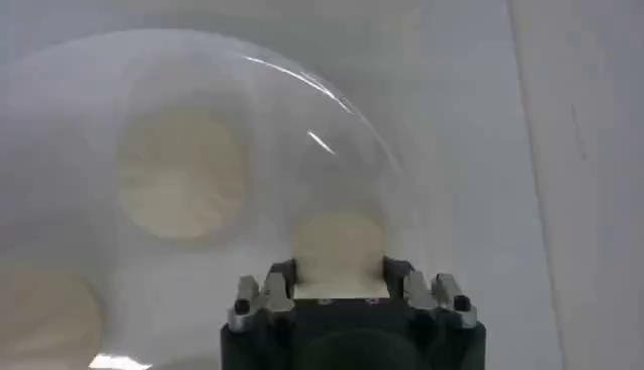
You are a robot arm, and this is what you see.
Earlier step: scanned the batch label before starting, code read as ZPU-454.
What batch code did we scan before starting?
ZPU-454
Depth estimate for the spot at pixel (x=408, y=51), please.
280 mm
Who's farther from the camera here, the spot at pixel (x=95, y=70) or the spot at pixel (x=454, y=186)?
the spot at pixel (x=454, y=186)
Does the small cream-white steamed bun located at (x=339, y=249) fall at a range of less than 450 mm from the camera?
yes
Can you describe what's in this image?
A black gripper is positioned at a pale round item, with more pale round items nearby under or on something clear and shiny with a curved edge.
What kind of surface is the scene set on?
A plain whitish-grey surface
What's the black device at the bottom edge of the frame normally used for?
It's a gripper, used for grasping and moving objects.
